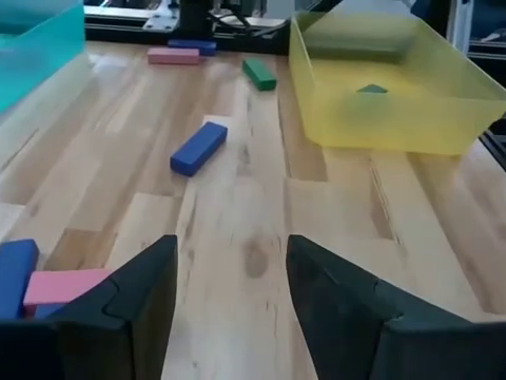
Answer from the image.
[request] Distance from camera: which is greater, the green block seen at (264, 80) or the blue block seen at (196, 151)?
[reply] the green block
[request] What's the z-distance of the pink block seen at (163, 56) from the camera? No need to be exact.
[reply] approximately 502 mm
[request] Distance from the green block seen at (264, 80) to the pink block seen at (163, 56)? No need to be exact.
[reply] approximately 157 mm
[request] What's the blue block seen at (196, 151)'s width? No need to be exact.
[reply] approximately 27 mm
